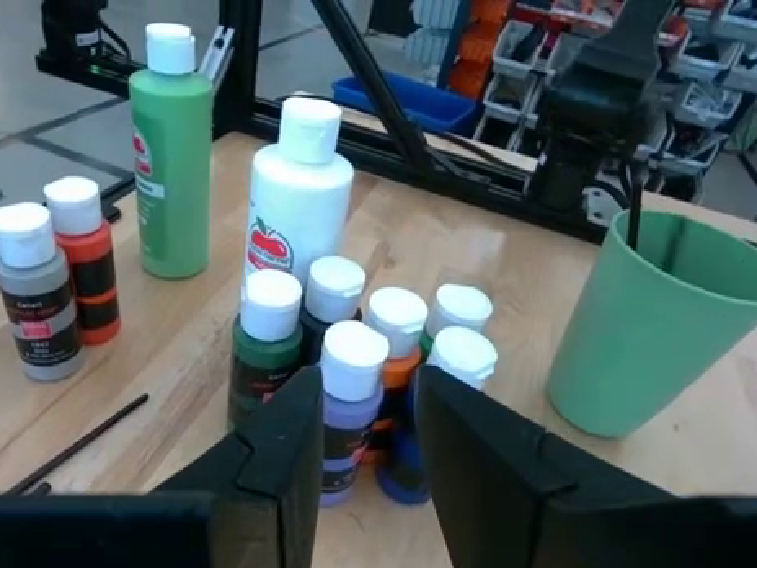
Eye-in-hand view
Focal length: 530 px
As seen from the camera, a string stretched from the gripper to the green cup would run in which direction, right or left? Right.
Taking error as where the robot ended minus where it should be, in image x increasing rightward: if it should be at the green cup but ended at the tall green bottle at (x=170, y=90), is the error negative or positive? Negative.
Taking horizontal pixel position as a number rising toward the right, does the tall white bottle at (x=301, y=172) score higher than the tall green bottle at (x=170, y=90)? Yes.
